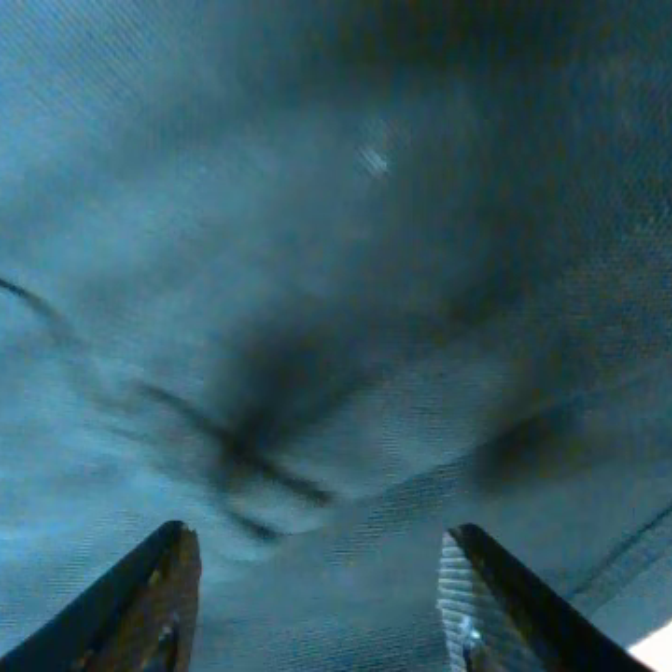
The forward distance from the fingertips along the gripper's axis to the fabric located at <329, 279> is 0.8 in.
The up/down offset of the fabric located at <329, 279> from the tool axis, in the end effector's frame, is 1.5 in up.
